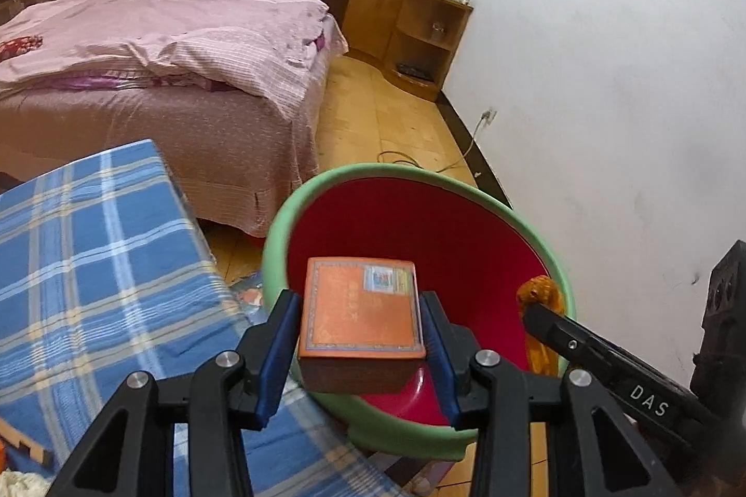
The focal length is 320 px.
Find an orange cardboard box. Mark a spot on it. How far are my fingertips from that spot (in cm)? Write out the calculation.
Where the fingertips would meet: at (363, 299), depth ≈ 13.1 cm
Orange cardboard box: at (360, 340), depth ≈ 9.4 cm
Forward = object depth - fingertip depth = 9.4 - 13.1 = -3.7 cm
Right of the fingertips ≈ -0.1 cm
Down from the fingertips ≈ 0.4 cm
Distance = √(forward² + right² + down²) = √((-3.7)² + (-0.1)² + 0.4²) = 3.7 cm
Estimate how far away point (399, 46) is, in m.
2.333
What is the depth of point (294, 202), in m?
0.224
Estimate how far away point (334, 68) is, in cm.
233.7
